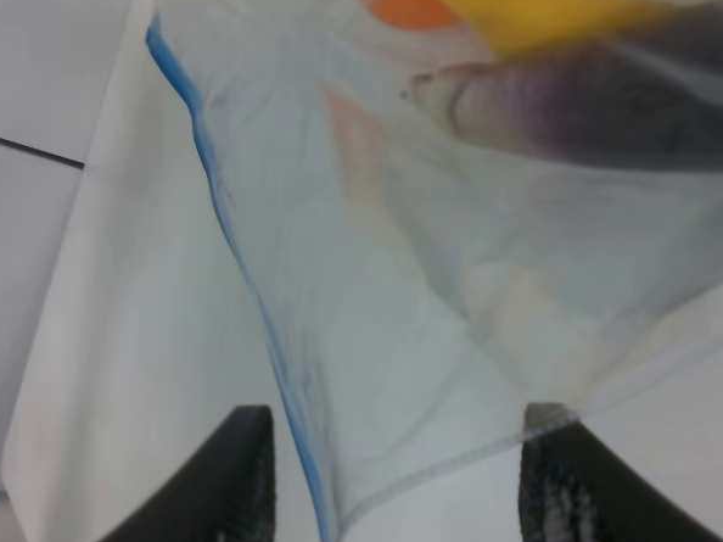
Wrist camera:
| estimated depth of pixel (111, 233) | 58.2 cm. |
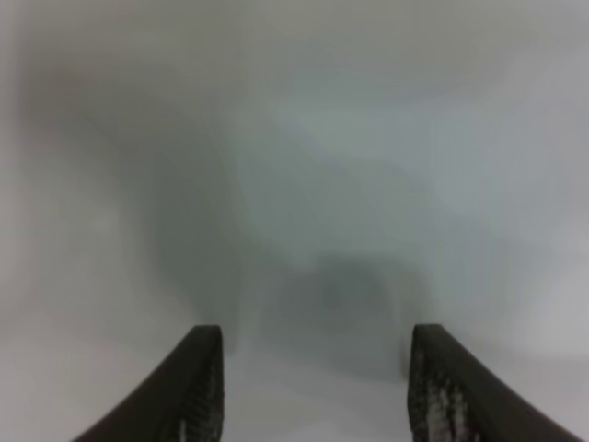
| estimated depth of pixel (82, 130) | 13.1 cm. |
